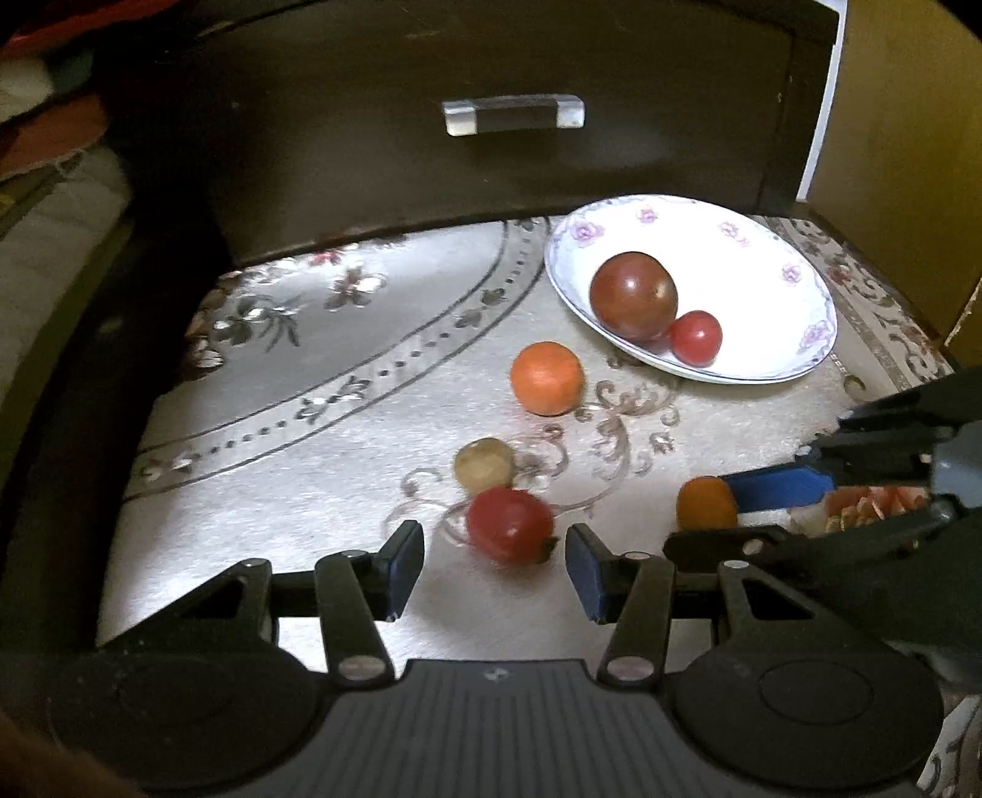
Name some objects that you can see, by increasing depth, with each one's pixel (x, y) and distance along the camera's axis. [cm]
1. orange fruit: [704, 503]; 15.5 cm
2. small red tomato: [508, 525]; 16.2 cm
3. light brown round fruit: [482, 464]; 18.0 cm
4. orange fruit: [547, 378]; 20.2 cm
5. small red tomato: [696, 336]; 20.7 cm
6. white floral plate: [776, 315]; 24.1 cm

